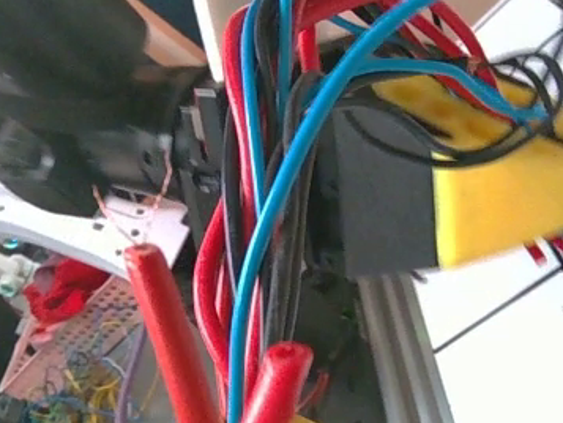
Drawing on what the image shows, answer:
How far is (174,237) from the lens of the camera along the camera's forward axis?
1.366 ft

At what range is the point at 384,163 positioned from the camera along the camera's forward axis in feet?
0.532

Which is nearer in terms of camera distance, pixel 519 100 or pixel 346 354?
pixel 519 100

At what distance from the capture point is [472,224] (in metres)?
0.155

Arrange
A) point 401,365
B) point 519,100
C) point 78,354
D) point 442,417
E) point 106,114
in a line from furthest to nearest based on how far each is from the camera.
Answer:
point 78,354, point 401,365, point 442,417, point 106,114, point 519,100

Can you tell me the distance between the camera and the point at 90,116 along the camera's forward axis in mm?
225

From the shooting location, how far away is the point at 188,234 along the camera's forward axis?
1.380 feet

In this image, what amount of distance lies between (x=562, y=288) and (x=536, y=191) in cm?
24.3

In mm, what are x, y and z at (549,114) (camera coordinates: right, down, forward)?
(68, -25, 163)

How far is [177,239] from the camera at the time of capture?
0.416m

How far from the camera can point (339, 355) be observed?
46.7cm

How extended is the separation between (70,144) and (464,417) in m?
0.270

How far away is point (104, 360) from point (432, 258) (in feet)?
2.245

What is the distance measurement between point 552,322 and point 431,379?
0.277 feet

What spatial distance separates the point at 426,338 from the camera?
1.403 feet

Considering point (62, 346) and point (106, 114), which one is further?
point (62, 346)

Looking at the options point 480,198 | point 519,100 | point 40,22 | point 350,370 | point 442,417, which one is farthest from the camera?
point 350,370

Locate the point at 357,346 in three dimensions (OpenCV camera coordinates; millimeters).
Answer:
(56, 100, 468)

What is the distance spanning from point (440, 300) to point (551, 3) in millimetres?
271

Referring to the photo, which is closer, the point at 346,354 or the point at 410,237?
the point at 410,237

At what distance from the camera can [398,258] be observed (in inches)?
6.77

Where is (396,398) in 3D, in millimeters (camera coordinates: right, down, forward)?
(75, 123, 415)

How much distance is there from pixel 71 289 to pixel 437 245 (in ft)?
2.518
